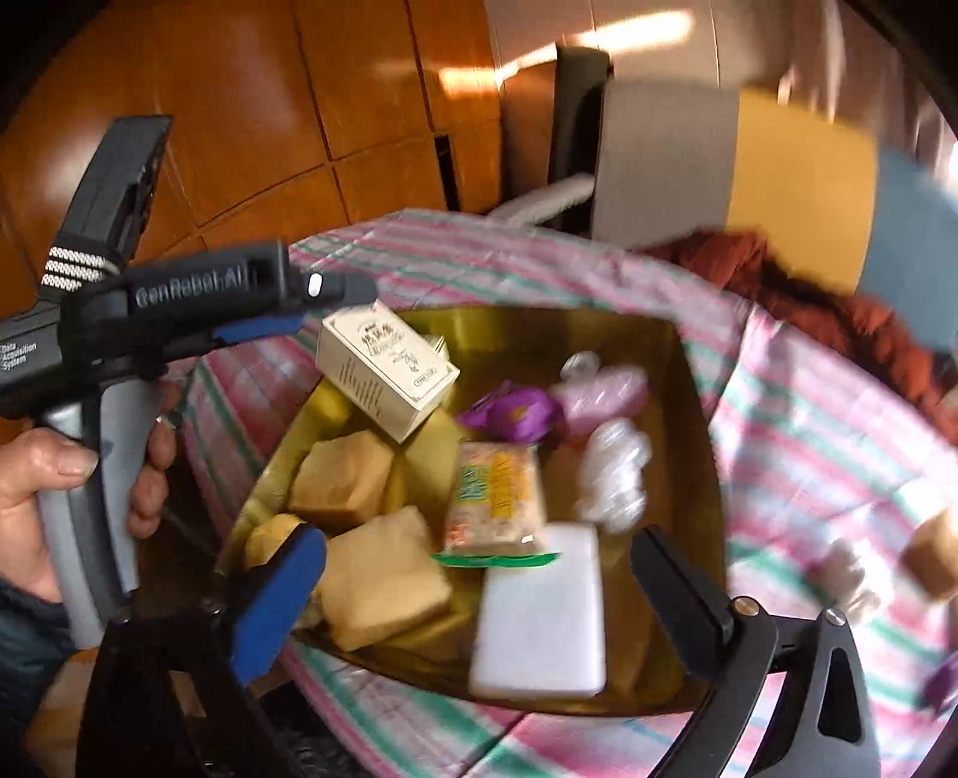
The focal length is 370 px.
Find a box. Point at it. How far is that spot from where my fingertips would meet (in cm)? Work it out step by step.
Where the fingertips would meet: pixel (480, 520), depth ~ 12.9 cm
Box: pixel (377, 360), depth ~ 24.1 cm
Ahead = object depth - fingertip depth = 24.1 - 12.9 = 11.2 cm
Right of the fingertips ~ -6.8 cm
Down from the fingertips ~ -7.6 cm
Distance = sqrt(ahead**2 + right**2 + down**2) = sqrt(11.2**2 + (-6.8)**2 + (-7.6)**2) = 15.1 cm
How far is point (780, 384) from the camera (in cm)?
26.8
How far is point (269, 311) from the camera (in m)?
0.09
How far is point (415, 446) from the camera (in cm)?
27.9
